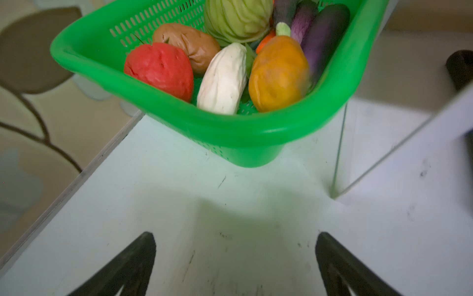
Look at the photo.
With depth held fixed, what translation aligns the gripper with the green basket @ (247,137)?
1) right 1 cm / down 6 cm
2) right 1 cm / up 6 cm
2
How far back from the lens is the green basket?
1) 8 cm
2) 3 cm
1
